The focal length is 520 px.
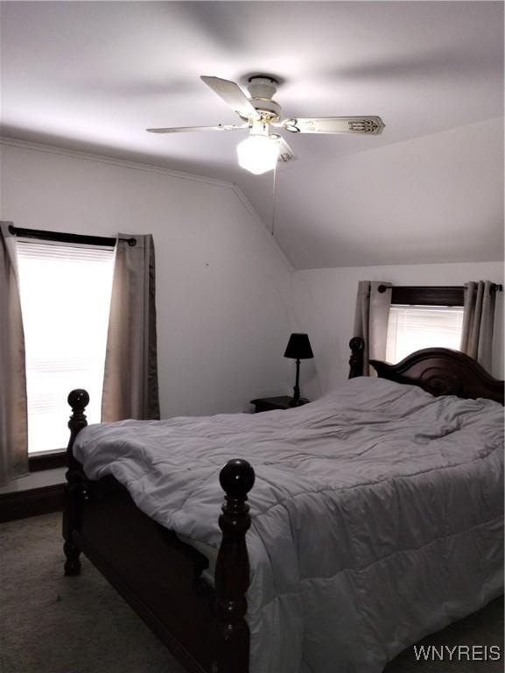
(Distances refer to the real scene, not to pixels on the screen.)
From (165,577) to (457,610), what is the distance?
48.0 inches

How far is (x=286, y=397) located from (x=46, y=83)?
121 inches

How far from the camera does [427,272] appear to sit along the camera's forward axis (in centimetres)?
362

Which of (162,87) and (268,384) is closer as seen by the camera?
(162,87)

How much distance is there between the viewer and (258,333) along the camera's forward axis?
4.55 meters

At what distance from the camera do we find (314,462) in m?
2.31

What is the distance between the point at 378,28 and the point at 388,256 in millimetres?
2194

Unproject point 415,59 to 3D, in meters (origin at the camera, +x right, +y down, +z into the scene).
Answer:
(0.61, -1.05, 1.95)

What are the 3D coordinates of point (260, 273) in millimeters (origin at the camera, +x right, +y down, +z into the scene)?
(69, -547, 4527)

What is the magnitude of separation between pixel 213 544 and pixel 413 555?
89 cm

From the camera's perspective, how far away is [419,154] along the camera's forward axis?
2.92 metres

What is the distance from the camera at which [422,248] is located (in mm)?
3539

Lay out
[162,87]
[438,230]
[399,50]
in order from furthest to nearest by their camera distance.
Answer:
[438,230] → [162,87] → [399,50]

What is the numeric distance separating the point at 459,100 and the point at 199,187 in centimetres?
222

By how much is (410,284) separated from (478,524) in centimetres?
188

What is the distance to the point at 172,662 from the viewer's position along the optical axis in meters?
2.06

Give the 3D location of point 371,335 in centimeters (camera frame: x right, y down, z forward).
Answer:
(89, -1, 388)

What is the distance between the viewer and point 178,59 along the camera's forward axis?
6.72ft

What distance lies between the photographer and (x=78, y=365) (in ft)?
11.9

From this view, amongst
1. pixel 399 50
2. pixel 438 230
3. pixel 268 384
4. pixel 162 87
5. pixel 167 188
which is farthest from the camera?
pixel 268 384

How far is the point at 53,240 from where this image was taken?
3438mm

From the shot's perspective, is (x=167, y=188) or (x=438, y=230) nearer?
(x=438, y=230)

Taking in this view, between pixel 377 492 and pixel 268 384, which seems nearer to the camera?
pixel 377 492
